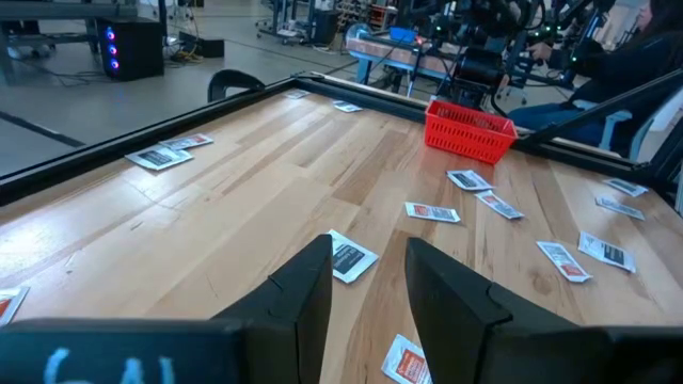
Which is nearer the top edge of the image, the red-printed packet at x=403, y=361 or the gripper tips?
the gripper tips
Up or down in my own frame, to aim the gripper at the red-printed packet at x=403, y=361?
down
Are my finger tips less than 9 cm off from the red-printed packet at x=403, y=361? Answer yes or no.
no
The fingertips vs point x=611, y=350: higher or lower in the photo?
higher
